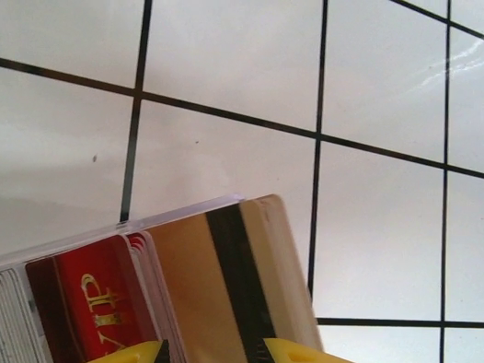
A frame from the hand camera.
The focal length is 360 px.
### Which way would a fan aimed from the tan-gold card at 224,276 at the red card at 91,299 push the air, left or right as seen by the camera?
left

### Sweeping the tan-gold card at 224,276 away from the red card at 91,299 means moving it which way in the image, left or right?
right

